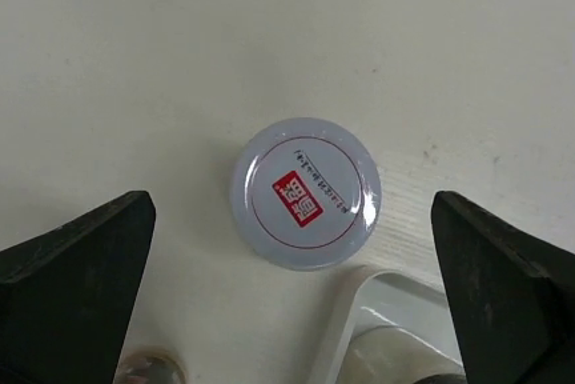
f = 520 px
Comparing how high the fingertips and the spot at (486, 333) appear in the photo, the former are higher.
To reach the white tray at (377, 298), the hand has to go right.
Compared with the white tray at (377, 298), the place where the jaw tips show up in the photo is higher.
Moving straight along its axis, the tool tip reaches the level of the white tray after 3.9 cm.
